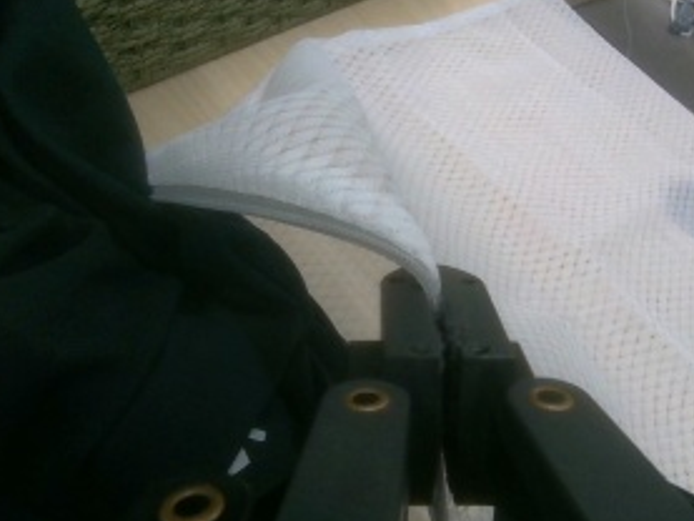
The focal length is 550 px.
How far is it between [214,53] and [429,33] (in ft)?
0.462

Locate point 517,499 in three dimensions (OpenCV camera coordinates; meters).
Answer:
(0.021, 0.030, 0.066)

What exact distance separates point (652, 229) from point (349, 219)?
0.836ft

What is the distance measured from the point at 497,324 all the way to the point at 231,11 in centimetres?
27.9

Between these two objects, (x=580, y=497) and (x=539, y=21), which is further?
(x=539, y=21)

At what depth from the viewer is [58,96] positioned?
176 millimetres

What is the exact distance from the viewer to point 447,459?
8.0 centimetres

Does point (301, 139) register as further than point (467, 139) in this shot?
No

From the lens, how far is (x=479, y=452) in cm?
7.7

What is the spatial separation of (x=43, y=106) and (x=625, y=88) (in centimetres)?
35.0

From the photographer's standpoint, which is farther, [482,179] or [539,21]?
[539,21]

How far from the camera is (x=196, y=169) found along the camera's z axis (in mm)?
136

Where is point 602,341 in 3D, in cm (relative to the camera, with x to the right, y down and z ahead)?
(12.2, 3.9, 25.2)

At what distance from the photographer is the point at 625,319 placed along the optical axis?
26.1cm

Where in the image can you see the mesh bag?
(627, 224)

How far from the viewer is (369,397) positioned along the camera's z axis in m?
0.072

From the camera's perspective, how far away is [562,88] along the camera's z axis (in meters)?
0.354

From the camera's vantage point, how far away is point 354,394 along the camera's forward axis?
7.2 centimetres
